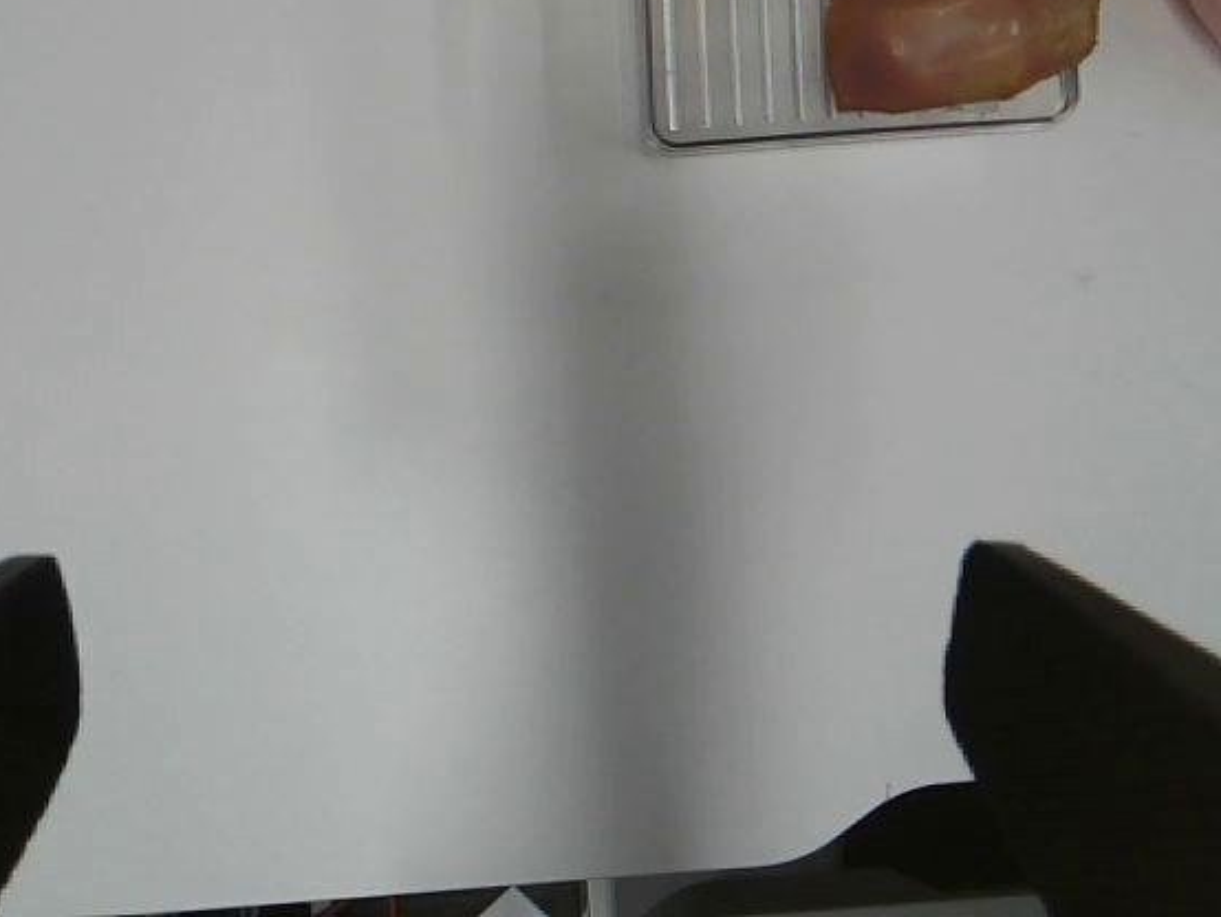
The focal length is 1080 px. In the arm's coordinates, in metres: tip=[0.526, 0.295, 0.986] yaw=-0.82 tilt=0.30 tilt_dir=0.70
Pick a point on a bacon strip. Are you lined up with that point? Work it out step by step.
Bacon strip: pixel (979, 36)
Spot straight below the gripper: (484, 384)
Error right in the picture ≈ 0.156 m
Error up in the picture ≈ 0.117 m
Picture right, in the arm's axes = (cos(yaw), sin(yaw)) = (cos(-0.82), sin(-0.82)) = (0.682, -0.731)
Picture up, in the arm's axes = (-sin(yaw), cos(yaw)) = (0.731, 0.682)
Move = error right · picture right + error up · picture up = 0.156 · (0.682, -0.731) + 0.117 · (0.731, 0.682) = (0.192, -0.034) m
New position = tip + move = (0.526, 0.295) + (0.192, -0.034) = (0.718, 0.261) m
Distance to move = √(0.192² + (-0.034)²) = 0.195 m
Lined up (within 0.02 m)? 0.195 ≥ 0.02, so no
